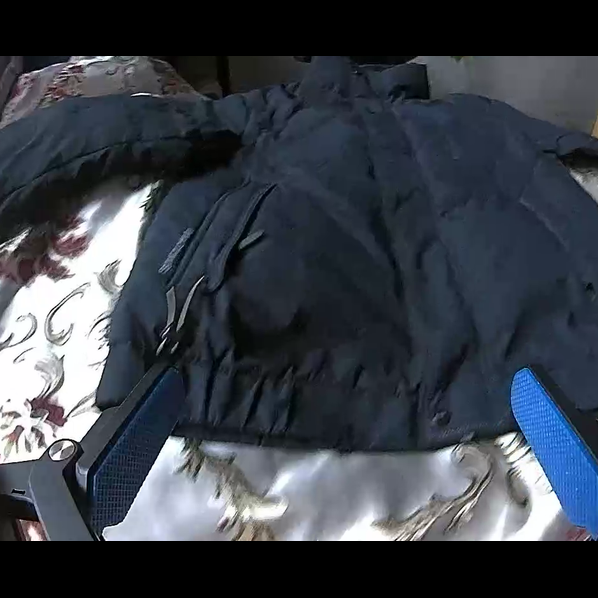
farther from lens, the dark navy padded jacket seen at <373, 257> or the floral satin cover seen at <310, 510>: the dark navy padded jacket
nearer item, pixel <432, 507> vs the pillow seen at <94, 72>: pixel <432, 507>
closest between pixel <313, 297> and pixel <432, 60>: pixel <313, 297>
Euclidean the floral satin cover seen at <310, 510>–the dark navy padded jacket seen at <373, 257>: 0.209 metres
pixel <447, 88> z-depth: 1.800 metres
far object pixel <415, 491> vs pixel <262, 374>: pixel <262, 374>
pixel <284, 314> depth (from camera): 0.268 metres
